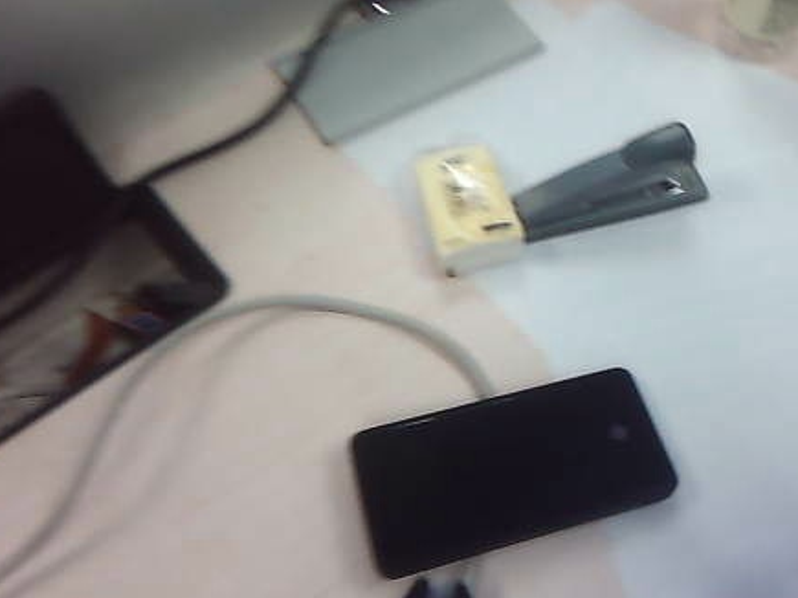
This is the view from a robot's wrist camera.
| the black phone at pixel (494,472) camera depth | 0.451m |
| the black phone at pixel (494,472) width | 0.078m |
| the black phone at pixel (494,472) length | 0.166m |
